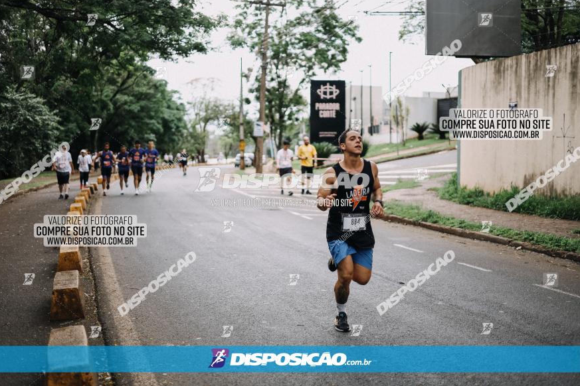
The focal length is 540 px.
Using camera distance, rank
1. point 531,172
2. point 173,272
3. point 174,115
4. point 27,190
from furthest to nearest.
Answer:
point 174,115
point 27,190
point 531,172
point 173,272

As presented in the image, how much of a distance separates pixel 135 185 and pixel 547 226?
14.3 metres

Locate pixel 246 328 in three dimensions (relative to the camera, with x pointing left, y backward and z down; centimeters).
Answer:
(44, -544, 138)

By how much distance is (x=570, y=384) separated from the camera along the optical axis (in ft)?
13.4

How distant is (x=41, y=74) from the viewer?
26.9m

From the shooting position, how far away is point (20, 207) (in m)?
16.4

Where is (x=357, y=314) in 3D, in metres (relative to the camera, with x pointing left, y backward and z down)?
(-0.74, -5.88, 1.34)

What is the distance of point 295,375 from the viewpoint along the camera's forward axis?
438cm

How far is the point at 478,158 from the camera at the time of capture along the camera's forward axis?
15276 mm

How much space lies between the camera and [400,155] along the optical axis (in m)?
33.4

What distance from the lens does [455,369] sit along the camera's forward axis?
438 centimetres

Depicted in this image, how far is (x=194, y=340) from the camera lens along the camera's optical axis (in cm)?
514

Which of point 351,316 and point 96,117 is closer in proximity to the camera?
point 351,316

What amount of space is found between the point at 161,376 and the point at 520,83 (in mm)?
12159

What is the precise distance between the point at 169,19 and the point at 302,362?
12671 mm

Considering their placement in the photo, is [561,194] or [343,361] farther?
[561,194]

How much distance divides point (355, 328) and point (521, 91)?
10.3 meters

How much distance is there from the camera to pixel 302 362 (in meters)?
4.61

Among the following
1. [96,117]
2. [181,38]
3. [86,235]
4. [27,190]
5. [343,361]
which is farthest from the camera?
[96,117]

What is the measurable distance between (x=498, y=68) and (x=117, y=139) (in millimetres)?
41389

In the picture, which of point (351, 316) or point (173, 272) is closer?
point (351, 316)

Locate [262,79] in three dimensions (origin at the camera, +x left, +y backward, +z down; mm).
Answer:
(1676, -32214, -6804)

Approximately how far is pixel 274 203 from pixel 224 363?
12608 mm
